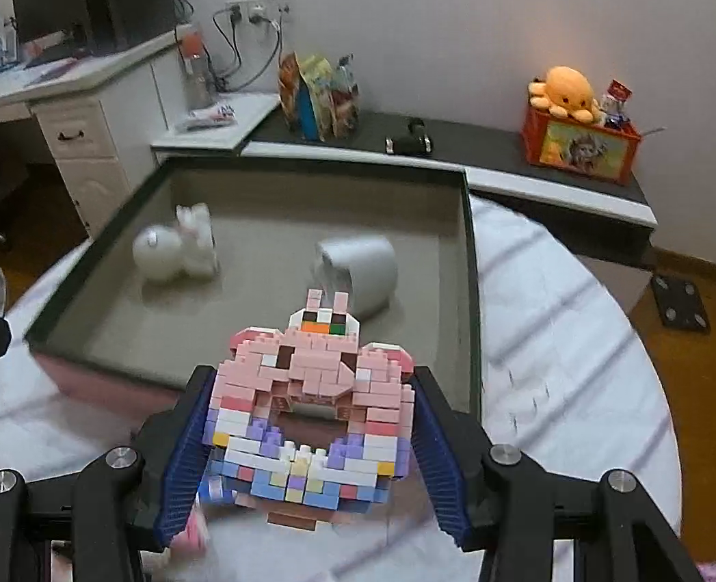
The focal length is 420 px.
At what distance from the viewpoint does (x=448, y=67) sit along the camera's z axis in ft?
3.745

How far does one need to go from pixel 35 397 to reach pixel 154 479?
268 millimetres

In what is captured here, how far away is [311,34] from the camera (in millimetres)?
1151

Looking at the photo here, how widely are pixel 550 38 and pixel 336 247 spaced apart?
3.847 feet

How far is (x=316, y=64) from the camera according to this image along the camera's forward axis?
1074 mm

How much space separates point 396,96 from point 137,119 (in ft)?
2.658

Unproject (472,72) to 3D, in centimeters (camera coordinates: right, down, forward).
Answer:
(36.6, -65.6, 113.6)

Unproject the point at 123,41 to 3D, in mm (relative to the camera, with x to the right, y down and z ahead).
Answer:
(-671, -736, 938)

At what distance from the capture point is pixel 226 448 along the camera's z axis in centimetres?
9.1

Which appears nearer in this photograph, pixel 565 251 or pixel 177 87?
pixel 565 251

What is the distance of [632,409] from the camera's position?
0.801 feet

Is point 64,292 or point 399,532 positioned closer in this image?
point 399,532

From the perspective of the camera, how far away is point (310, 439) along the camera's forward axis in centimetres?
20.5

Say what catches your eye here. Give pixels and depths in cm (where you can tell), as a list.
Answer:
- tray [461,282]
- white figurine [180,247]: 30.1 cm
- white striped bedsheet [557,336]: 29.0 cm

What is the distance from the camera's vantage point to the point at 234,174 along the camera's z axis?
373 mm

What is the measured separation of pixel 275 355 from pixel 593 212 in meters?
1.085

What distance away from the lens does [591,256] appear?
3.361 feet

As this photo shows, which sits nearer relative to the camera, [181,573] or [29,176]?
[181,573]
